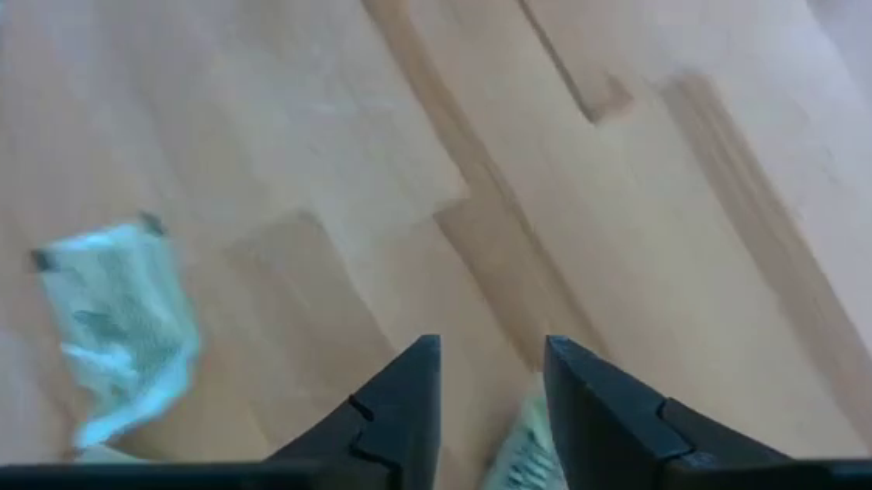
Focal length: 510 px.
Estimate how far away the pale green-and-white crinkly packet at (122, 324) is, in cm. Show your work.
Real size ≈ 5.5 cm
Endpoints: (102, 229), (143, 420)
Size in pixels = sqrt((143 - 102)^2 + (420 - 229)^2) = 195 px
Distance = focal length * real size / size in pixels = 510 * 5.5 / 195 = 14.4 cm
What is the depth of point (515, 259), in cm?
15.3
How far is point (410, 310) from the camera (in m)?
0.150
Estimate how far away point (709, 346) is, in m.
0.155
